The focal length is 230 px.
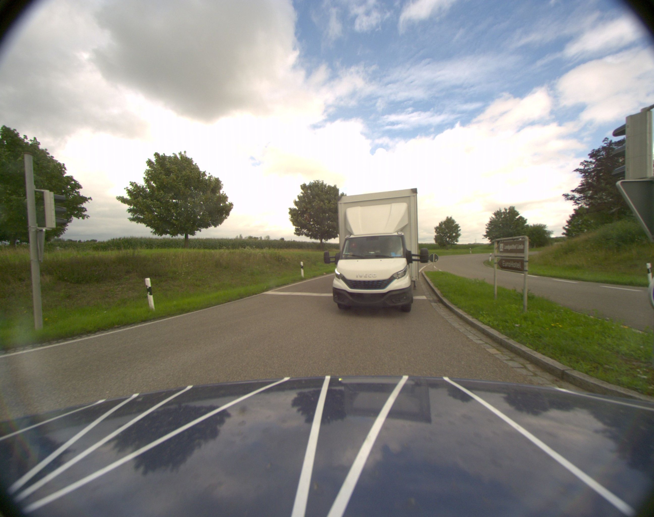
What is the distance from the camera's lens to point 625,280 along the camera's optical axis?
12672 millimetres

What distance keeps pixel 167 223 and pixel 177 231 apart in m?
1.05

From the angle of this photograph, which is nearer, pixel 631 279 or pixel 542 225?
pixel 631 279

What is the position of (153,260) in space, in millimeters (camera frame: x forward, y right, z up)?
(10548, -8018, 31)

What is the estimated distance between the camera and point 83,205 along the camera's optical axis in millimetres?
12440

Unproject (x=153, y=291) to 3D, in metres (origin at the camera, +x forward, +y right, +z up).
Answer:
(9.17, -6.98, -1.21)

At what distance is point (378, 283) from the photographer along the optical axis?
231 inches

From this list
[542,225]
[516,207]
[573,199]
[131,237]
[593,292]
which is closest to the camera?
[593,292]

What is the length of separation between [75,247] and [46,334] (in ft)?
123

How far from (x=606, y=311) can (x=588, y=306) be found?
2.05 feet

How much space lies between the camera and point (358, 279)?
5.93m

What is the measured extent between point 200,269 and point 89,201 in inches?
305

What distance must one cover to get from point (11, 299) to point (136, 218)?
53.2 ft

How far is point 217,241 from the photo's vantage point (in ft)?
111

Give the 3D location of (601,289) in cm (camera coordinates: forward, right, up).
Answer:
(1056, 1255, -128)

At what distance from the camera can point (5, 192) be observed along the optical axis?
10.7 metres

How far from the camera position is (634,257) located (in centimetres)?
1506

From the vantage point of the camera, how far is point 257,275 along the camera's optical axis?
14.4 metres

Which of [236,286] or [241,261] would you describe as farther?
[241,261]

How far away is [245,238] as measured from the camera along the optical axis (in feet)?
134

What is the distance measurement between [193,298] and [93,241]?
114 feet

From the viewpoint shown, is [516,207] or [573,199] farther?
[516,207]

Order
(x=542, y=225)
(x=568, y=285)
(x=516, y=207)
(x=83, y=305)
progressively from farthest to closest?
1. (x=542, y=225)
2. (x=516, y=207)
3. (x=568, y=285)
4. (x=83, y=305)
